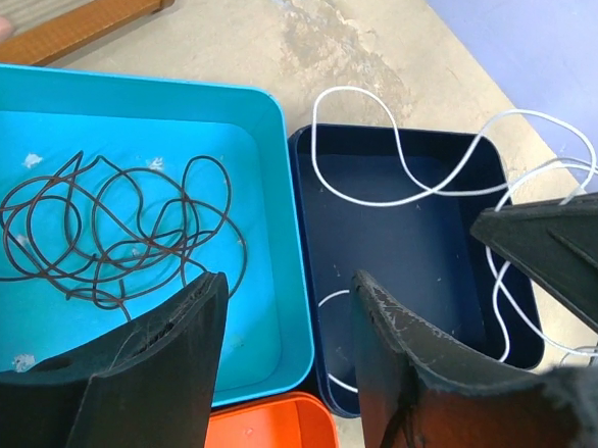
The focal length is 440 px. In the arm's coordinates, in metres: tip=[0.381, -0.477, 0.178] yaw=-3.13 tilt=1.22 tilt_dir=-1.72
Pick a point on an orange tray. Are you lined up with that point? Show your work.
Orange tray: at (286, 421)
Spot straight below the gripper: (202, 322)
Offset right in the image ≈ 0.060 m
Offset up in the image ≈ -0.062 m
Image right, in the arm's axes = (cos(yaw), sin(yaw)) = (cos(-3.13), sin(-3.13)) = (-1.000, -0.012)
Image up, in the arm's axes = (-sin(yaw), cos(yaw)) = (0.012, -1.000)
Move = offset right × image right + offset up × image up = 0.060 × (-1.000, -0.012) + (-0.062) × (0.012, -1.000) = (-0.061, 0.061) m
New position = tip + move = (0.381, -0.477) + (-0.061, 0.061) = (0.320, -0.416) m
Distance to move = √((-0.061)² + 0.061²) = 0.086 m
Lined up (within 0.02 m)? 0.086 ≥ 0.02, so no
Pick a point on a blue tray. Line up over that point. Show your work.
Blue tray: at (409, 243)
Spot straight below the gripper: (202, 322)
Offset right in the image ≈ 0.166 m
Offset up in the image ≈ 0.070 m
Image right, in the arm's axes = (cos(yaw), sin(yaw)) = (cos(-3.13), sin(-3.13)) = (-1.000, -0.012)
Image up, in the arm's axes = (-sin(yaw), cos(yaw)) = (0.012, -1.000)
Move = offset right × image right + offset up × image up = 0.166 × (-1.000, -0.012) + 0.070 × (0.012, -1.000) = (-0.165, -0.072) m
New position = tip + move = (0.381, -0.477) + (-0.165, -0.072) = (0.216, -0.549) m
Distance to move = √((-0.165)² + (-0.072)²) = 0.180 m
Lined up before moving (within 0.02 m)? 0.180 ≥ 0.02, so no
